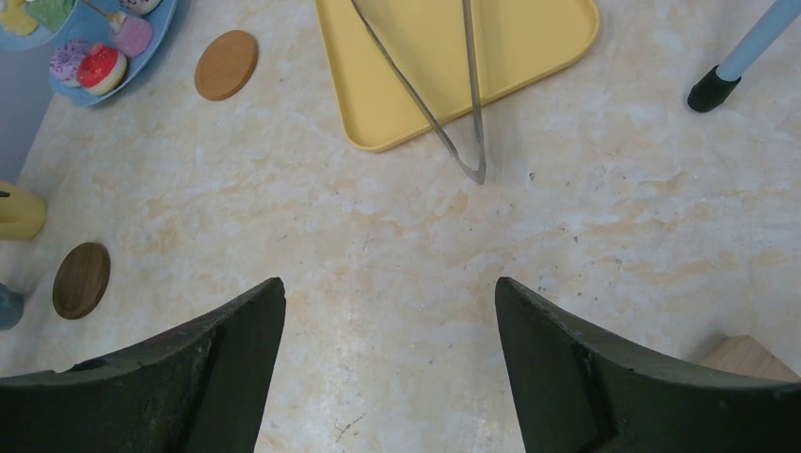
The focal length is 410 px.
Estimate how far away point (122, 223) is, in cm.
47.4
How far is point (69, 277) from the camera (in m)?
0.476
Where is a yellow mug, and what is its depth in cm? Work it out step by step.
Location: (24, 209)
Opposite edges: (23, 191), (23, 239)
Apparent span = 239 - 191 = 48 px
Physical span ≈ 6.3 cm
Distance from the camera = focal length · physical span / apparent span = 410 · 6.3 / 48 = 53.8 cm
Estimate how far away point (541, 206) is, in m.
0.292
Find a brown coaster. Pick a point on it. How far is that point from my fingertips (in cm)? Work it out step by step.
Where the fingertips would meet: pixel (389, 286), depth ≈ 14.9 cm
Brown coaster: pixel (226, 65), depth ≈ 46.8 cm
Forward = object depth - fingertip depth = 46.8 - 14.9 = 31.9 cm
Right of the fingertips ≈ -19.8 cm
Down from the fingertips ≈ -21.0 cm
Straight-line distance = √(forward² + right² + down²) = √(31.9² + (-19.8)² + (-21.0)²) = 43.0 cm
